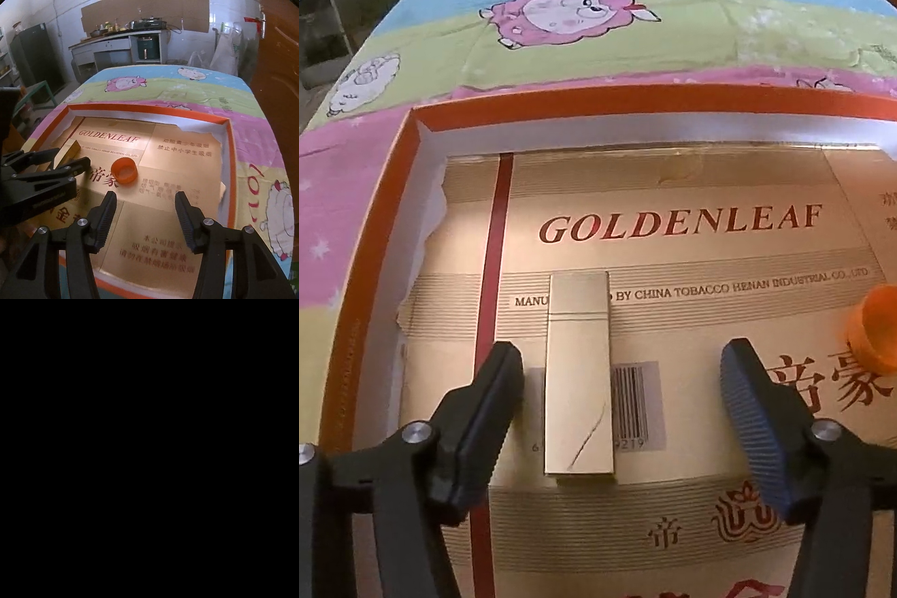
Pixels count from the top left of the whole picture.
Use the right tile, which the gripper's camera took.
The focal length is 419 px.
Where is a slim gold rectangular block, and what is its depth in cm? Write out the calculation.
Location: (579, 379)
Edges: (545, 373), (611, 372)
Size in the image = √((611 - 545)² + (373 - 372)²) = 66 px
Physical size ≈ 1.7 cm
Depth = focal length × physical size / size in the image = 419 × 1.7 / 66 = 10.8 cm
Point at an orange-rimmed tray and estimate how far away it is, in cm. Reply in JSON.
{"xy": [697, 100], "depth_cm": 16.3}
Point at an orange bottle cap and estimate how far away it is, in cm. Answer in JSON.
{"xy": [891, 326], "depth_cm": 12.0}
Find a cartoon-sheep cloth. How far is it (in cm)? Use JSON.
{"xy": [629, 39], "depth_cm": 24.8}
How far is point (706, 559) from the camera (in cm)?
9.0
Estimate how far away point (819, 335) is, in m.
0.13
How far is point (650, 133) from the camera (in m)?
0.17
